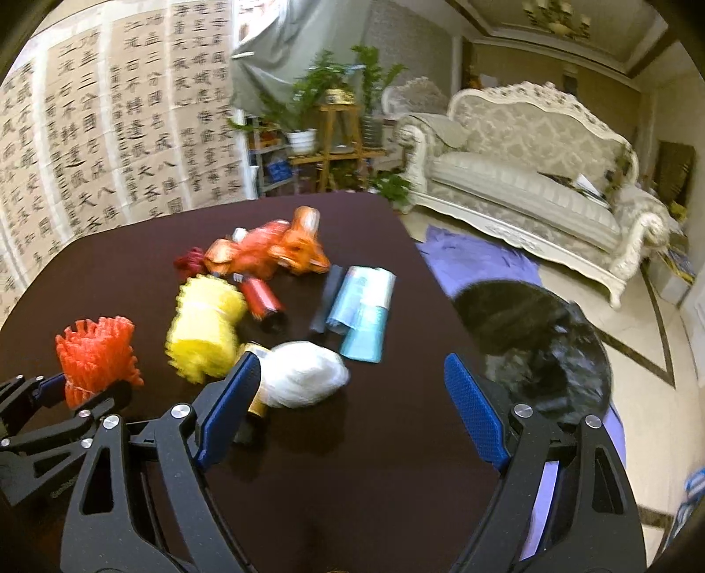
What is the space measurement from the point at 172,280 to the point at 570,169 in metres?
2.21

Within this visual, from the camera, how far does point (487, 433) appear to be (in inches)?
2.65

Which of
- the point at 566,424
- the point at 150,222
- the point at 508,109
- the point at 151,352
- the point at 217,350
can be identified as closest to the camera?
the point at 217,350

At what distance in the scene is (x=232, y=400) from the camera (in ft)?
0.26

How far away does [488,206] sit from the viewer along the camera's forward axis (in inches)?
56.21

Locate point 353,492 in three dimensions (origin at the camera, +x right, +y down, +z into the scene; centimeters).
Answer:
(0.0, 11.4, 11.8)

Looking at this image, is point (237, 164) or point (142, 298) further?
point (237, 164)

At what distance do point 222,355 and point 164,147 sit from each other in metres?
1.15

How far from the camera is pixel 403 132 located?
1.57 meters

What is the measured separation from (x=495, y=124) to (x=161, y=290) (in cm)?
225.2

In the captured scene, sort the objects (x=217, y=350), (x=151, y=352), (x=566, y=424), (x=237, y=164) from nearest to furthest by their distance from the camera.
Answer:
(x=217, y=350) < (x=151, y=352) < (x=566, y=424) < (x=237, y=164)

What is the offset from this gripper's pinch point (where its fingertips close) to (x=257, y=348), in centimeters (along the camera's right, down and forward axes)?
(-6.5, 0.6, 4.1)

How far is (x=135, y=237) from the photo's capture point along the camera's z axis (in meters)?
0.36

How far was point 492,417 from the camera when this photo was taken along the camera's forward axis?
0.07 meters

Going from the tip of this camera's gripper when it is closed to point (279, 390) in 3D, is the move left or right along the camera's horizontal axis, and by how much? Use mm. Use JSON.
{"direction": "left", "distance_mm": 44}

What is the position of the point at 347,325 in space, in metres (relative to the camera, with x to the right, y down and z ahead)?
(-0.004, 0.030, 0.203)

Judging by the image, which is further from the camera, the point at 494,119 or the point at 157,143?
the point at 494,119

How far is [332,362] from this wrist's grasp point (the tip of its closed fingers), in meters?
0.04

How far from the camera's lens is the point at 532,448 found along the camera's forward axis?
0.05m

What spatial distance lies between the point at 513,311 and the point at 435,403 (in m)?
0.30

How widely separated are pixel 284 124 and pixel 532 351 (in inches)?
59.50

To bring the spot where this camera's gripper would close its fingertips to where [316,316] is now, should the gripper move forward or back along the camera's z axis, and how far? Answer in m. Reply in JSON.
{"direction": "forward", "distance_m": 0.084}

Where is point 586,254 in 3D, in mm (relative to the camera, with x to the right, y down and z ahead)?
(1306, -170, 1105)

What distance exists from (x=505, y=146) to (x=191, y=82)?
203.9cm

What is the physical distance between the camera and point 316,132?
4.254 feet

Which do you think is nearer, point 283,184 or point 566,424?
point 566,424

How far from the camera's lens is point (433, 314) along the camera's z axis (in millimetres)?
227
